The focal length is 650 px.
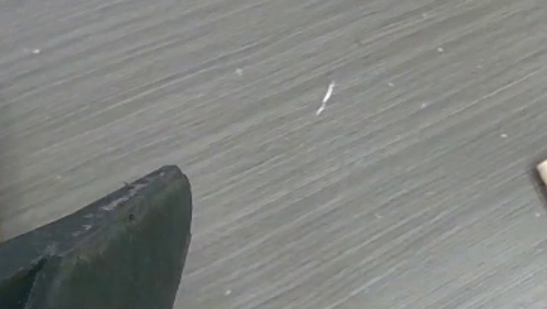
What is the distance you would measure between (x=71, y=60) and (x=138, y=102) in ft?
0.164

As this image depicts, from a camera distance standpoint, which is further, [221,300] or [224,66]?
[224,66]

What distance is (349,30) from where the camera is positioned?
415 millimetres

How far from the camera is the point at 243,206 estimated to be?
37.8 cm

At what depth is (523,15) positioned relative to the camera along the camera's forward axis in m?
0.416

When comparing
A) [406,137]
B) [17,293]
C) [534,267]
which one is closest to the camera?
[17,293]

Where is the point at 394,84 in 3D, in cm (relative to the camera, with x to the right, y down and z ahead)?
(7.7, -4.4, 40.1)

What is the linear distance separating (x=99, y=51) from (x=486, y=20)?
0.248 meters

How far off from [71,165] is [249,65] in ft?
0.381

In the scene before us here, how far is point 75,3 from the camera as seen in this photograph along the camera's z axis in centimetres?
42.6

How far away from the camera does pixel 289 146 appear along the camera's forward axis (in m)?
0.390

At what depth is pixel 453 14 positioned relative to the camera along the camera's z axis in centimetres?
41.8

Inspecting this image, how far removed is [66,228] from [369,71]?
312mm

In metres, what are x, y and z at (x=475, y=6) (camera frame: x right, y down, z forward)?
(0.137, -0.100, 0.420)

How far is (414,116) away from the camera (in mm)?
394

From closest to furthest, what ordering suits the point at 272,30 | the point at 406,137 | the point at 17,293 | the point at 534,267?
the point at 17,293, the point at 534,267, the point at 406,137, the point at 272,30

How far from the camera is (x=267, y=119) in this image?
0.396 meters

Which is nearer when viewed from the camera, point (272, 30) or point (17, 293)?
point (17, 293)

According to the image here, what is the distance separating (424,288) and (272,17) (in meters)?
0.194

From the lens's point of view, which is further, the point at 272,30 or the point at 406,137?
the point at 272,30

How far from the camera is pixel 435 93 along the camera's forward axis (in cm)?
39.8

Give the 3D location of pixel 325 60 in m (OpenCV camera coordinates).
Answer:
(0.034, -0.060, 0.409)

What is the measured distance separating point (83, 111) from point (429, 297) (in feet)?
0.742
